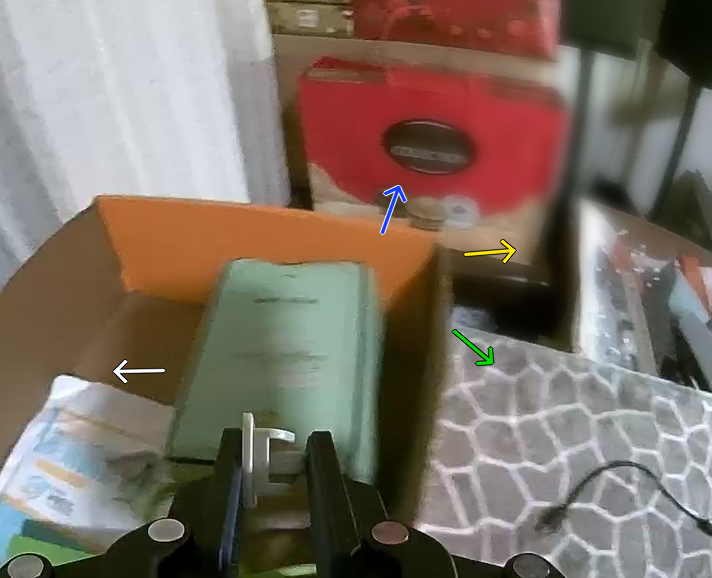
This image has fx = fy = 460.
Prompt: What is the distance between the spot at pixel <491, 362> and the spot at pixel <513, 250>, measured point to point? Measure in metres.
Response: About 0.375 m.

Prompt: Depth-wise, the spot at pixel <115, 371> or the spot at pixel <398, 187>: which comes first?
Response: The spot at pixel <115, 371>.

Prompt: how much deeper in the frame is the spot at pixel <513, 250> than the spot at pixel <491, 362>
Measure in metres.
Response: About 0.335 m.

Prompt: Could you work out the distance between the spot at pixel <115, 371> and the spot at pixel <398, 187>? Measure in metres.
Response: About 0.435 m.

